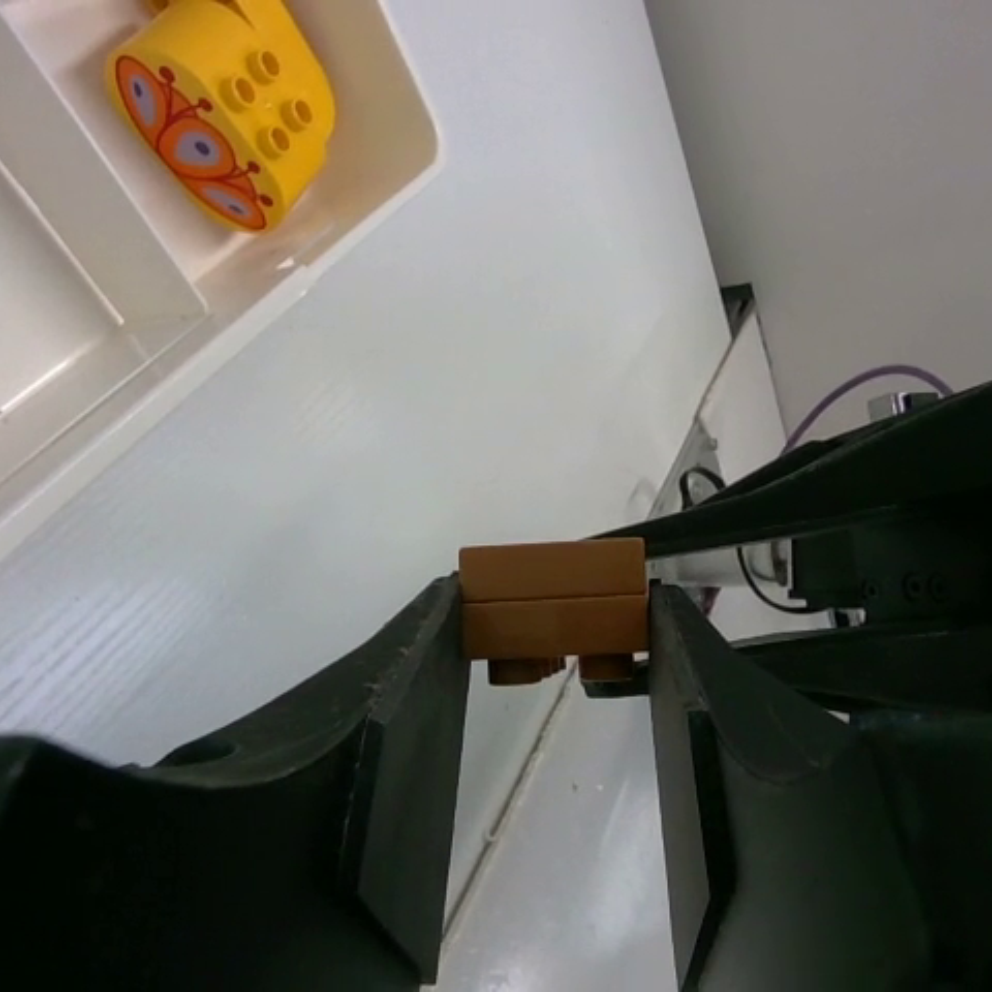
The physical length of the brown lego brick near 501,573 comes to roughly 3.1cm.
